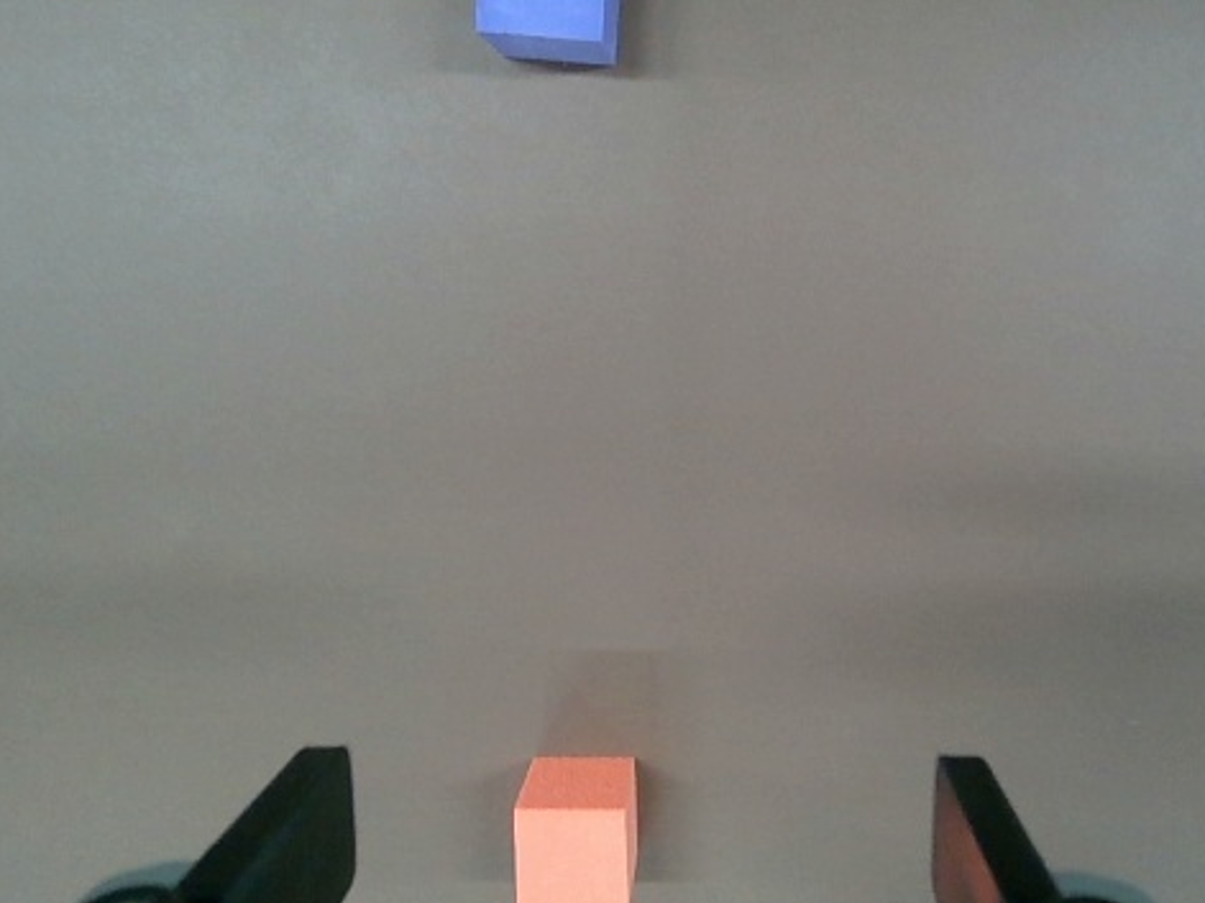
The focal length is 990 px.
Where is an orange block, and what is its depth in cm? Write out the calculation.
Position in the image: (576, 804)
Edges: (515, 836), (635, 836)
Size in the image = 635 − 515 = 120 px
True size ≈ 6.4 cm
Distance from the camera = focal length × true size / size in the image = 990 × 6.4 / 120 = 52.8 cm
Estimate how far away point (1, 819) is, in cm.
58.1
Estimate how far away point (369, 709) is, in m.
0.575
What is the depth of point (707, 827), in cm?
58.9
